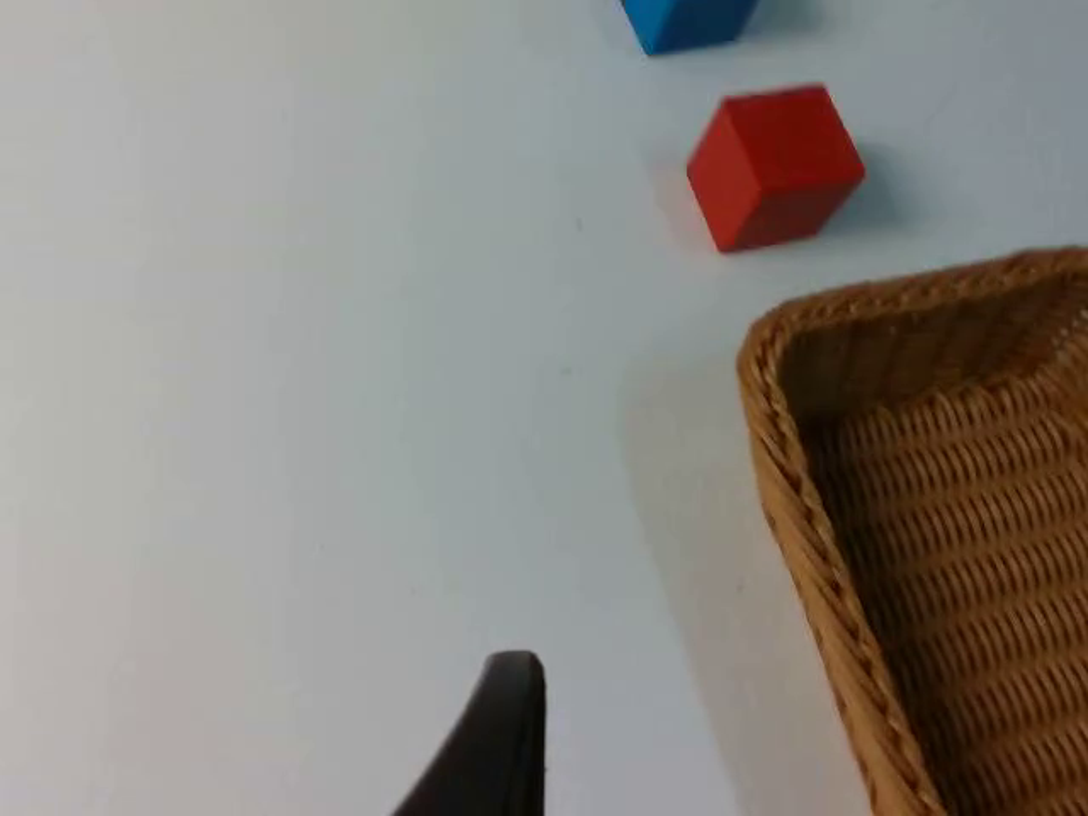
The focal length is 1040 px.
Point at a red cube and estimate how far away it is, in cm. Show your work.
Position in the image: (776, 165)
Edges: (694, 191), (850, 139)
Apparent span = √((850 - 694)² + (191 - 139)²) = 164 px
Physical span ≈ 7.1 cm
Depth = focal length × physical span / apparent span = 1040 × 7.1 / 164 = 45.0 cm
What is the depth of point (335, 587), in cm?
38.3
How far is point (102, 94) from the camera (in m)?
0.461
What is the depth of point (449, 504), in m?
0.404
